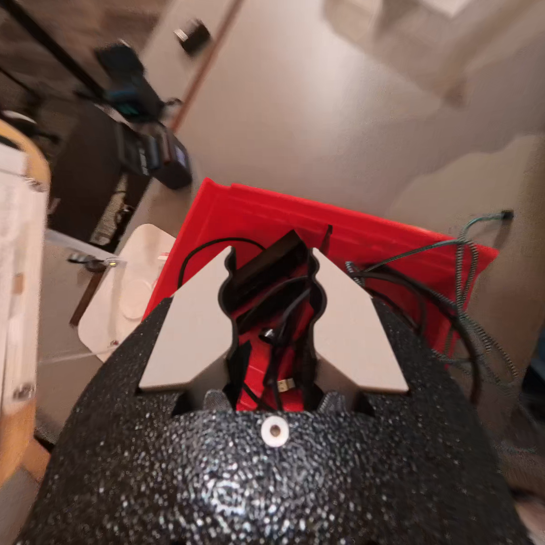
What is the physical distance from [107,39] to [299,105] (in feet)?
7.84

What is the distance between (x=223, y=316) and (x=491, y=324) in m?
0.31

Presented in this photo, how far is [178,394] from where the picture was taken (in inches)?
2.38

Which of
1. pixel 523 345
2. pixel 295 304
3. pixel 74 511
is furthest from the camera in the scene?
pixel 523 345

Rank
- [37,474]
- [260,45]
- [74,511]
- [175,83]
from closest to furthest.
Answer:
[74,511] < [37,474] < [260,45] < [175,83]

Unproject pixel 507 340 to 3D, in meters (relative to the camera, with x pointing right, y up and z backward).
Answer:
(0.254, -0.073, -0.247)

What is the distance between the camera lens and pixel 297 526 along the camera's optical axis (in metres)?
0.04

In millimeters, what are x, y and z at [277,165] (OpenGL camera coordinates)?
(8, 167, -356)

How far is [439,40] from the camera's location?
0.33 metres

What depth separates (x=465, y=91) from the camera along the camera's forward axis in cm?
30.5

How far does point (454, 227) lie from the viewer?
279 millimetres

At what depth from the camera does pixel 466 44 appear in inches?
12.46

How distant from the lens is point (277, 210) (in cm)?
25.7

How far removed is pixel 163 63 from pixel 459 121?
0.54 m

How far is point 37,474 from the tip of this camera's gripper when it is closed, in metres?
0.46

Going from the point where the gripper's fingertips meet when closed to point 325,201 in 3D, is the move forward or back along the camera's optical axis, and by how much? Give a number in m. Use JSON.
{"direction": "forward", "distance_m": 0.173}

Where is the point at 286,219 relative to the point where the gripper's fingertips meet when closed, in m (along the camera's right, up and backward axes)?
(0.016, 0.046, -0.113)

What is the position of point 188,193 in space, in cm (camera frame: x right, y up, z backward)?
(-14.2, 13.5, -38.8)

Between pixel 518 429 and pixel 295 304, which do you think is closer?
pixel 295 304

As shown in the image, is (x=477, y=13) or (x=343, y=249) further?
(x=477, y=13)

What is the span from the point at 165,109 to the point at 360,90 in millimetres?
353

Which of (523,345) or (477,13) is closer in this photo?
(523,345)

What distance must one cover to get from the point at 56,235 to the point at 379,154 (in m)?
0.43

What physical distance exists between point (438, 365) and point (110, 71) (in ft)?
1.99

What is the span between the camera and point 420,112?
0.32 meters

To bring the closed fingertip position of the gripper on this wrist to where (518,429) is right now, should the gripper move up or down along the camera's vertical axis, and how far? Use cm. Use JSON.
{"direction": "down", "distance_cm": 20.9}

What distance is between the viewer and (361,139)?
1.081ft
